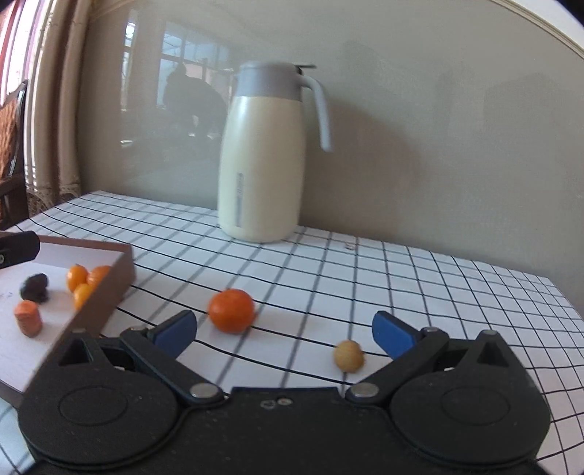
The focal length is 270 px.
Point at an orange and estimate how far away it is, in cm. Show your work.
Pixel: (231, 310)
Endpoints: (211, 322), (253, 301)
Size in the image = √((253 - 211)² + (322 - 301)²) = 47 px
Physical size ≈ 4.3 cm
Distance from the camera = focal length × physical size / size in the image = 270 × 4.3 / 47 = 24.7 cm
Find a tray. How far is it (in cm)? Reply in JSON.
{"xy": [116, 281], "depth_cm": 24.5}
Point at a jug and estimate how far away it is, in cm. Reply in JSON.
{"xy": [261, 164], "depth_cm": 36.7}
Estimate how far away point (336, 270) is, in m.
0.370
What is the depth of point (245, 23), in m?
0.395
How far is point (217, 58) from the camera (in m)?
0.437
